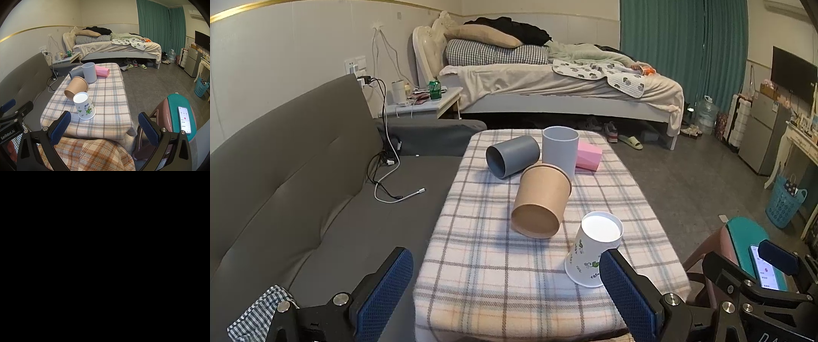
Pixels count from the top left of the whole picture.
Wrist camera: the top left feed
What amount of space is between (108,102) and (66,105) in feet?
0.621

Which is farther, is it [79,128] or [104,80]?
[104,80]

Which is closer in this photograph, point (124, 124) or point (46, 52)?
point (124, 124)

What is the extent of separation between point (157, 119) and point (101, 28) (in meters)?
2.072

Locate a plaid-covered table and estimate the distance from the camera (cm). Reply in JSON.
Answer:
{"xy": [109, 100], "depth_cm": 34.0}

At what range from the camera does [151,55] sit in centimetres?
143.0

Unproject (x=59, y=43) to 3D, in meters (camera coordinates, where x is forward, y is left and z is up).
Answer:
(1.269, 0.917, 0.913)

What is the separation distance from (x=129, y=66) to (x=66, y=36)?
1541 mm

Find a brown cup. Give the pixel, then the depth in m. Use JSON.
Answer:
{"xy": [76, 87], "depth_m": 0.325}

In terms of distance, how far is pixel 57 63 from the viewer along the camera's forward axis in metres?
1.171

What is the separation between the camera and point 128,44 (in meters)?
1.391

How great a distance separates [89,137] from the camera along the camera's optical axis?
0.228 metres

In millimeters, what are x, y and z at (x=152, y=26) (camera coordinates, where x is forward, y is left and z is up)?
(2076, -1870, 2415)

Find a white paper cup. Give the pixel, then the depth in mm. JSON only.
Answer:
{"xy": [85, 106], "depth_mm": 245}

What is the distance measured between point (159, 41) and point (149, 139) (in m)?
3.783

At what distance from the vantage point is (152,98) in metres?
0.965

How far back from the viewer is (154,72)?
1491mm

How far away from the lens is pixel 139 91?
3.584 feet

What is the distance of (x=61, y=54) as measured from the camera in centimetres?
128.4

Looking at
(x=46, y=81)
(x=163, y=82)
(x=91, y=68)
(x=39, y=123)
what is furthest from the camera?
(x=163, y=82)
